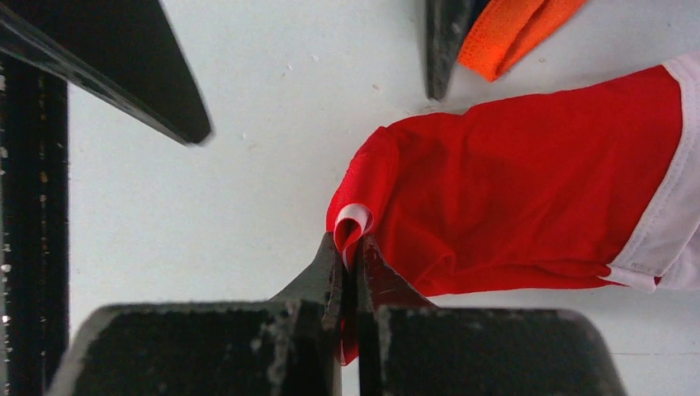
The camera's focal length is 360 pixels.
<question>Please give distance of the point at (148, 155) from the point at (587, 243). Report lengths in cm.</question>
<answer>approx. 22.7 cm</answer>
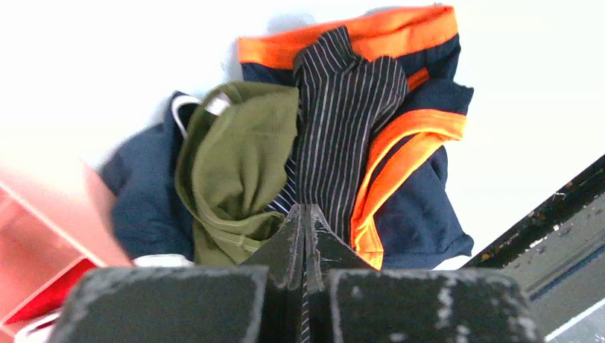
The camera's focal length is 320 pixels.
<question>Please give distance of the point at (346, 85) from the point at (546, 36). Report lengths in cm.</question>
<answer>approx. 18.8 cm</answer>
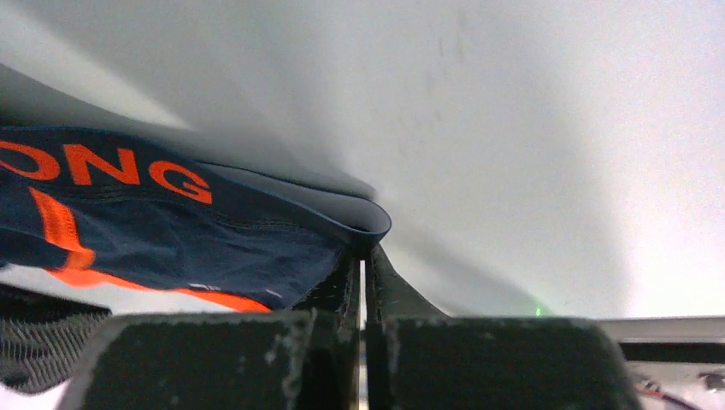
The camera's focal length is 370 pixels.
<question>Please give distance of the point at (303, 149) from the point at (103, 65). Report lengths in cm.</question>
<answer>approx. 5.0 cm</answer>
